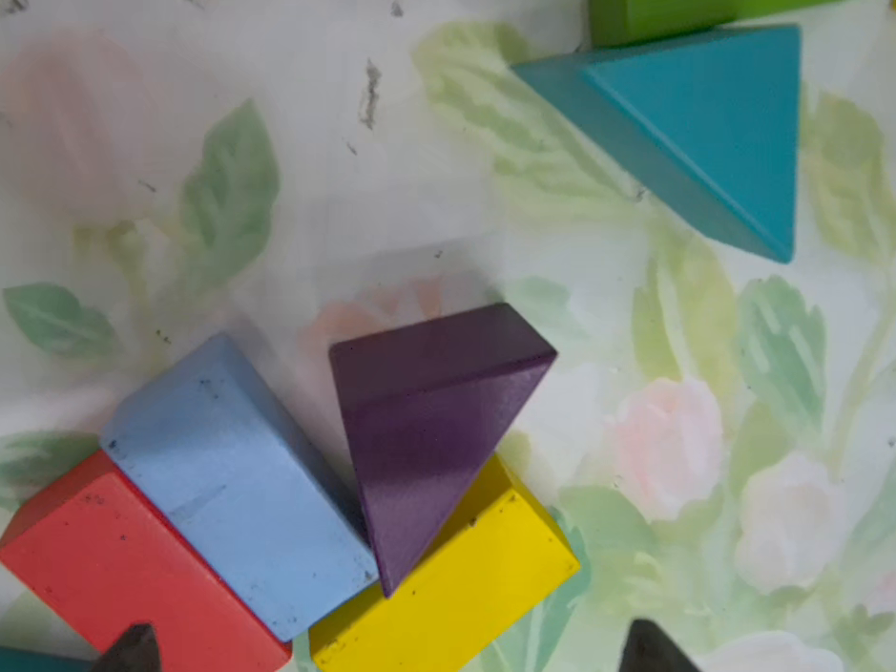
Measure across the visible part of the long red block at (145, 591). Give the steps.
Physical size ≈ 2.9 cm
Edge pixels: (92, 643), (191, 548)
Apparent size = sqrt((191 - 92)^2 + (643 - 548)^2) = 137 px
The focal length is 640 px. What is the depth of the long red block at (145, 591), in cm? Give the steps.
Distance from the camera = focal length * physical size / apparent size = 640 * 2.9 / 137 = 13.5 cm
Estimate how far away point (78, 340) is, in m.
0.13
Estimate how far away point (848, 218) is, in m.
0.15
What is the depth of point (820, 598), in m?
0.19
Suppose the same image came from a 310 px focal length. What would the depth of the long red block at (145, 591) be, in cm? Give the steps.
Distance from the camera = focal length * physical size / apparent size = 310 * 2.9 / 137 = 6.6 cm
